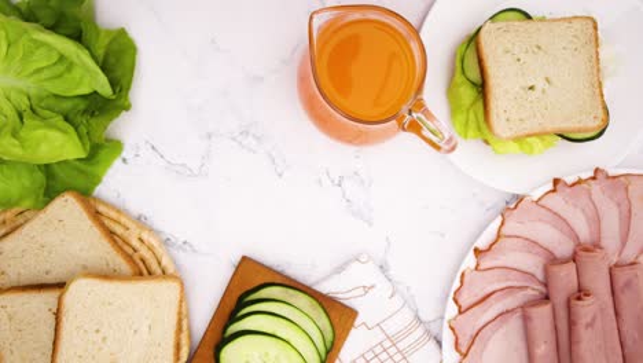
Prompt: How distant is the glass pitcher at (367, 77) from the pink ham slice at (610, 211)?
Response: 26.4 cm

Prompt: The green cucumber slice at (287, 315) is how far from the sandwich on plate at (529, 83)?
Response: 28.6 cm

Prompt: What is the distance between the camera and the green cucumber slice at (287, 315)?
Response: 90.3 cm

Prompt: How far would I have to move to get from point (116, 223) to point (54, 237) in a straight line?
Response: 5.2 cm

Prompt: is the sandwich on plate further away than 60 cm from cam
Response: yes

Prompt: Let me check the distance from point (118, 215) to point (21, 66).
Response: 14.8 cm

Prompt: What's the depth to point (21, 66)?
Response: 85.8 cm

